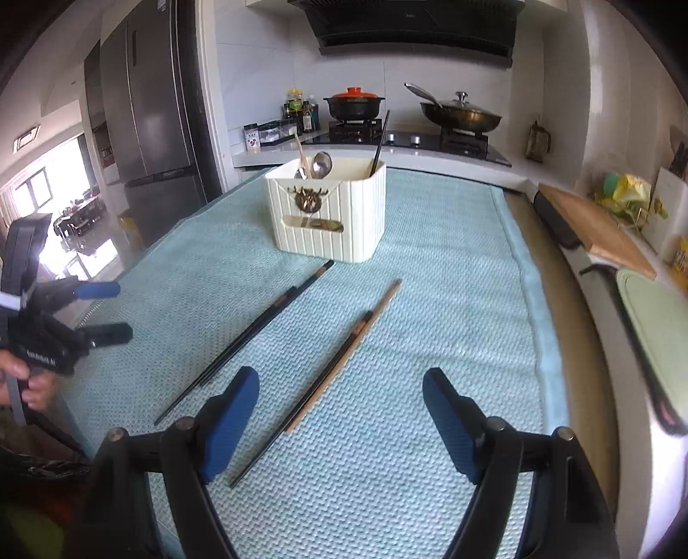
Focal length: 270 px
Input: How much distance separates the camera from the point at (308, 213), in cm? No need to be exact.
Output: Around 35 centimetres.
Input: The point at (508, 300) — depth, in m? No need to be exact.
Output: The point at (508, 300) sits about 0.31 metres away.
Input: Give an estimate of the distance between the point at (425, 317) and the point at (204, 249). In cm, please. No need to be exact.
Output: Looks like 41 centimetres.
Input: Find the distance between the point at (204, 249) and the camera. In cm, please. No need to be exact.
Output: I'd estimate 46 centimetres.
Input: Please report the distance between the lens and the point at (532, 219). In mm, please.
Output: 500 millimetres, roughly.
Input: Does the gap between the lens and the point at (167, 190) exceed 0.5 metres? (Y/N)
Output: Y
